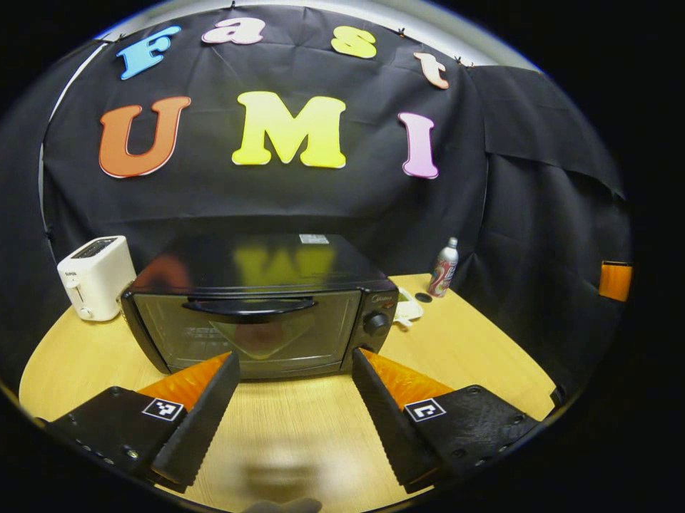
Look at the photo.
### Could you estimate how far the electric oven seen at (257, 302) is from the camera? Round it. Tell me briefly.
0.20 meters.

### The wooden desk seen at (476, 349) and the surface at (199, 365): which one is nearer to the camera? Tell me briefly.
The surface at (199, 365), I think.

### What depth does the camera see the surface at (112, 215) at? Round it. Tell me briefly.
The surface at (112, 215) sits about 0.38 meters away.

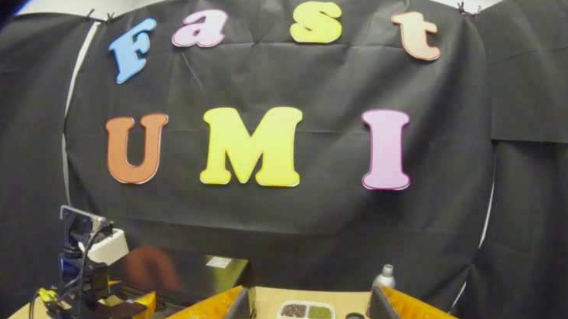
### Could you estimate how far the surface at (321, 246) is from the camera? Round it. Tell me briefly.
0.75 meters.

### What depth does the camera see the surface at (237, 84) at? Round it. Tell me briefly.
The surface at (237, 84) sits about 0.83 meters away.

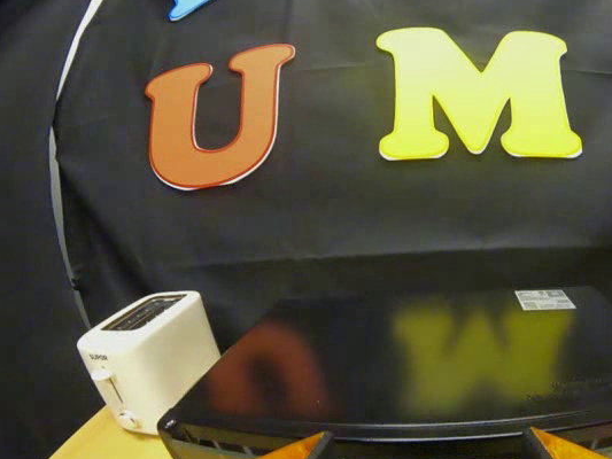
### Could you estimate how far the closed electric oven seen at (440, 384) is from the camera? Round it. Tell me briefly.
0.15 meters.

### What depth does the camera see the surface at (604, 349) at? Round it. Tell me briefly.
The surface at (604, 349) sits about 0.14 meters away.

